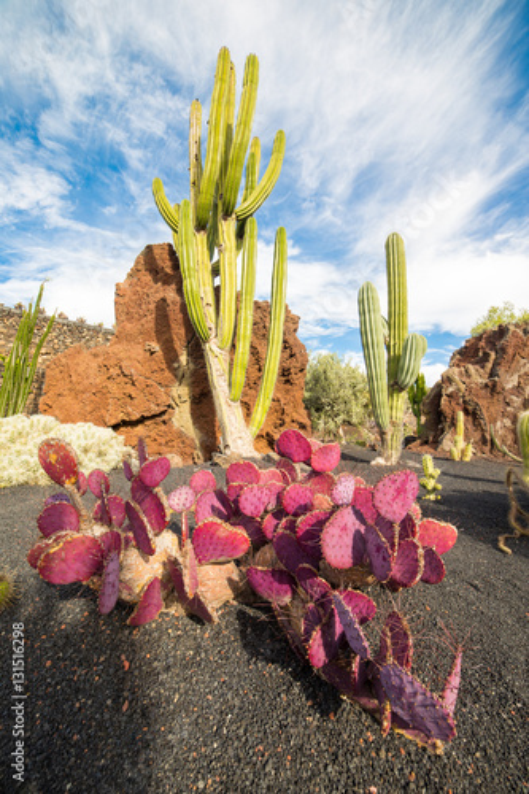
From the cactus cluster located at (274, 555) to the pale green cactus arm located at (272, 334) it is 3.08 m.
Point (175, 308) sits 4.68 m from the camera.
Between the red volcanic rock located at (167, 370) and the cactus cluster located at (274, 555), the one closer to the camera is the cactus cluster.
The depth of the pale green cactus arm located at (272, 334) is 4.53 m.
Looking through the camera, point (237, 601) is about 1.81 m away.
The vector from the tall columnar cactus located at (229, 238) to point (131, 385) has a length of 1.89 m.
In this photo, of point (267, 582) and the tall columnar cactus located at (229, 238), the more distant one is the tall columnar cactus located at (229, 238).
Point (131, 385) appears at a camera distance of 4.48 m.
